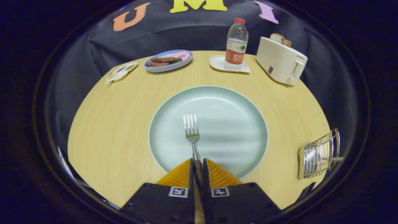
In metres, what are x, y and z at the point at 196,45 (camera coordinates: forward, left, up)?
(0.509, 0.018, 0.468)

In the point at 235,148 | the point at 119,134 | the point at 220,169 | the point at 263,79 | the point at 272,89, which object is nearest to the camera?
the point at 220,169

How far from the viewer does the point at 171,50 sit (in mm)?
528

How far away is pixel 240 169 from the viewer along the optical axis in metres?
0.130

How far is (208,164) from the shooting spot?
4.59 inches

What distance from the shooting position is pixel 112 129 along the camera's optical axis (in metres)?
0.190

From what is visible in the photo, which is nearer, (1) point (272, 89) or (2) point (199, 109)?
(2) point (199, 109)

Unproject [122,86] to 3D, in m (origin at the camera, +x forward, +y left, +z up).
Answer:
(0.299, 0.285, 0.112)

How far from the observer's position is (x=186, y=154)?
0.508 feet

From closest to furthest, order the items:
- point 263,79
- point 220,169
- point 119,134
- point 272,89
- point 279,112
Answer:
point 220,169 → point 119,134 → point 279,112 → point 272,89 → point 263,79

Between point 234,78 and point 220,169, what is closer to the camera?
point 220,169

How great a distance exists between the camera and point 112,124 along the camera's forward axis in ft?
0.657

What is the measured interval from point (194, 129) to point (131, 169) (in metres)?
0.160

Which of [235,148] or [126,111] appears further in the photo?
[126,111]

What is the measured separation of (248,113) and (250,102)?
0.083 feet

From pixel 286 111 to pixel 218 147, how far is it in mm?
220

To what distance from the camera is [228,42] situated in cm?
23.4

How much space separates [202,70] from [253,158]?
0.317 meters

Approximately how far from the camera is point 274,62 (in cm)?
23.6

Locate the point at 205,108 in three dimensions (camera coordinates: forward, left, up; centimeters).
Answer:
(21.2, -1.3, 0.9)

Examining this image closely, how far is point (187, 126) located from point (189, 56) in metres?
0.358

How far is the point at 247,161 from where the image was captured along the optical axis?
138mm

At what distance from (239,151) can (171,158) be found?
115mm
